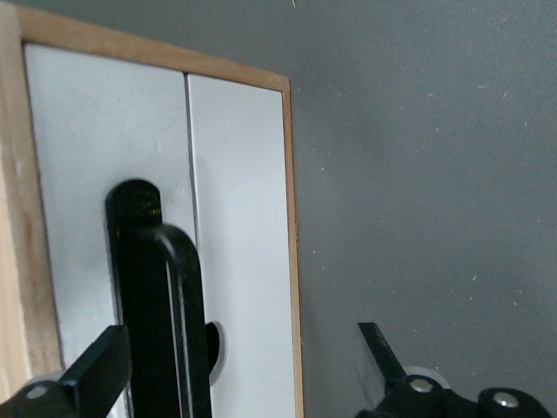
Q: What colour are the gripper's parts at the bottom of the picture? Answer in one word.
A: Black
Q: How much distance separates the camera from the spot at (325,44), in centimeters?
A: 28.2 cm
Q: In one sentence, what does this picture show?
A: It shows a robot gripper near a wood-framed white unit with a black handle, in front of a grey background.
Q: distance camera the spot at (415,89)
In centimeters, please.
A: 25.7 cm
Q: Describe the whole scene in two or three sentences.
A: A white panelled unit with a wooden frame and a black handle stands against a plain grey surface. One of its panels has a rounded cutout, partly hidden behind the handle. Black gripper parts with metal screws reach in from the bottom of the view.
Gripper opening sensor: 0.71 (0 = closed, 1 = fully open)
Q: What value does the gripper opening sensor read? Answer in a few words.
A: 0.71
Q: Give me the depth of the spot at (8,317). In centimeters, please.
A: 14.1 cm
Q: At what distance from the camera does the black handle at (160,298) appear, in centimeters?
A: 16.4 cm
